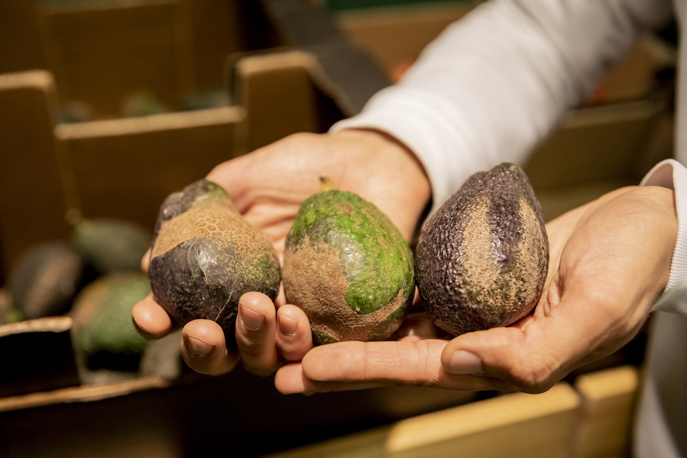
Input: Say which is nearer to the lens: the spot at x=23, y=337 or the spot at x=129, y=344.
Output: the spot at x=23, y=337
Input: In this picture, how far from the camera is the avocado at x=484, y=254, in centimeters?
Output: around 34.9 cm
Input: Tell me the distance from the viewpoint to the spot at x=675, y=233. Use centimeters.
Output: around 35.5 cm
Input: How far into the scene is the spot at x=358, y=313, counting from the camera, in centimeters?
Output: around 35.5 cm
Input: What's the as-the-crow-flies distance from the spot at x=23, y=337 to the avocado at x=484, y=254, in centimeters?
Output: around 23.6 cm
